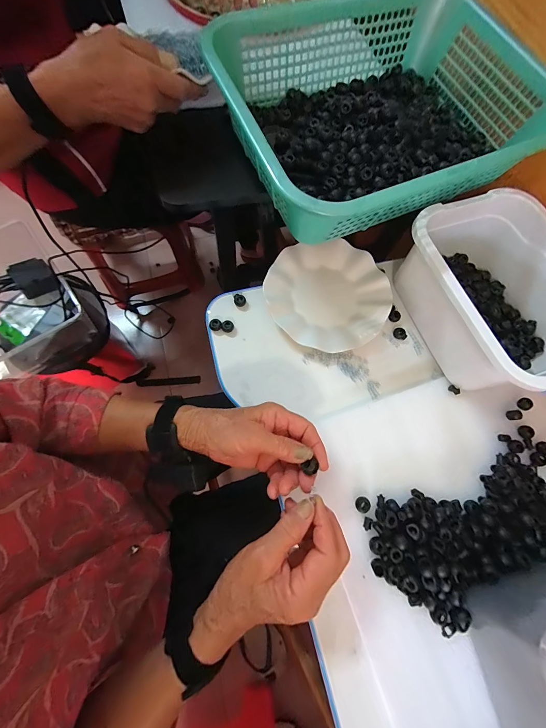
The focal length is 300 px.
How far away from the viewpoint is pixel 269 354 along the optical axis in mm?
422

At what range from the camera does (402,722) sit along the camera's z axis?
1.125 ft

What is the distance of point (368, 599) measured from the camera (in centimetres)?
36.1

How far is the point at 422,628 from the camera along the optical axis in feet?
1.158

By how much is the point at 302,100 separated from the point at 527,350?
0.484 metres

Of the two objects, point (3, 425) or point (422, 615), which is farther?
point (422, 615)

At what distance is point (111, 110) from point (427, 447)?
0.566m

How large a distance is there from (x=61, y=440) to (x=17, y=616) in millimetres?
152

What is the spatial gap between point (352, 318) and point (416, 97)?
0.338 m

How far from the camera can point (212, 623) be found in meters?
0.269

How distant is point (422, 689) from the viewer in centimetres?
34.7

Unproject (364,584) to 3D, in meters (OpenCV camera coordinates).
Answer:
(0.106, 0.250, 0.363)

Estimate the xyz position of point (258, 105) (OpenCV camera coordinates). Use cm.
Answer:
(-2.2, -38.4, 40.6)

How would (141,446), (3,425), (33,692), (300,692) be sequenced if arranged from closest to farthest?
(33,692)
(3,425)
(141,446)
(300,692)

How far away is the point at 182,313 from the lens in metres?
1.114

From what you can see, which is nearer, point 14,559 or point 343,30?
point 14,559

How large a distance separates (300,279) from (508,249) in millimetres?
320

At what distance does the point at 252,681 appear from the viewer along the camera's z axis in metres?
0.857

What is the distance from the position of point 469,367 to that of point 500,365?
79mm

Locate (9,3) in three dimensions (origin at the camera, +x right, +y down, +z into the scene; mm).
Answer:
(-318, -437, 322)

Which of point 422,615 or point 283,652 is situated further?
point 283,652

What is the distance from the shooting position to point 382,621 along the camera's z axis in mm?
358

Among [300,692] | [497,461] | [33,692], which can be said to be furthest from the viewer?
[300,692]
